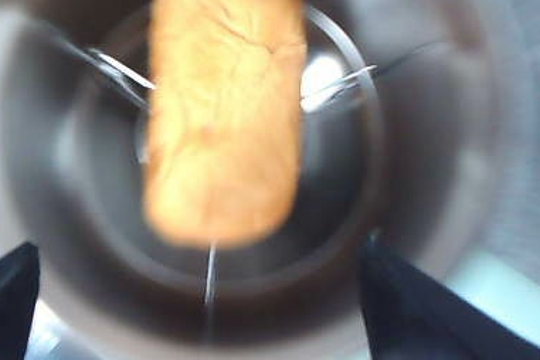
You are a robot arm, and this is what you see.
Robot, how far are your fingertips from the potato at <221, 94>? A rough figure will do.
6 centimeters
